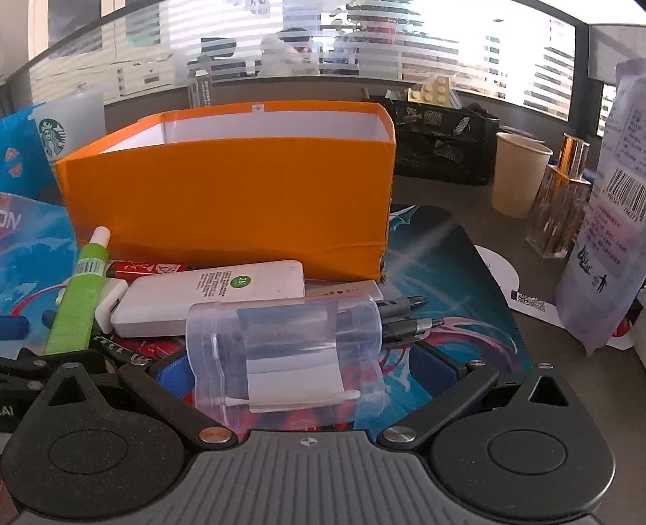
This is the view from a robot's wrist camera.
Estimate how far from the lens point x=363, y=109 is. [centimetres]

That's 32.7cm.

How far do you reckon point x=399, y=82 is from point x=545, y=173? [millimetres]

It's about 293mm.

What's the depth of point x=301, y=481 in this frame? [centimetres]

It's roughly 4.3cm from the lens.

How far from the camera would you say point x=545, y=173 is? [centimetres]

Maybe 24.7cm.

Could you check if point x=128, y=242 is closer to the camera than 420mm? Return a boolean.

true

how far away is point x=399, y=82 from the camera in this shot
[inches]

Somewhere near 17.2in.

